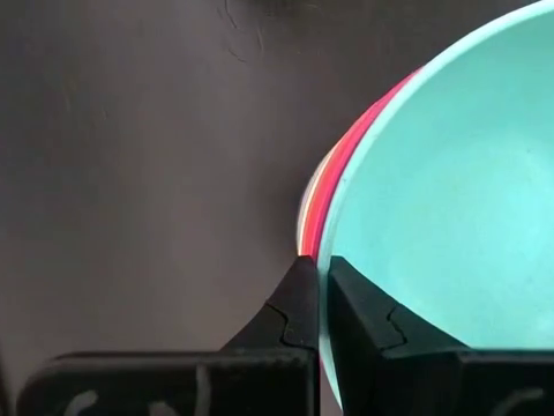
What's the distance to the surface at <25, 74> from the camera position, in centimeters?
28.9
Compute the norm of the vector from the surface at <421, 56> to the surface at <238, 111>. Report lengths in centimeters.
14.7
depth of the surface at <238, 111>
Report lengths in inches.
11.3
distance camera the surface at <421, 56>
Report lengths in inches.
11.1
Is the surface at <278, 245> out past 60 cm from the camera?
No
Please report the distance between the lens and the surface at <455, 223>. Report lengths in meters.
0.138
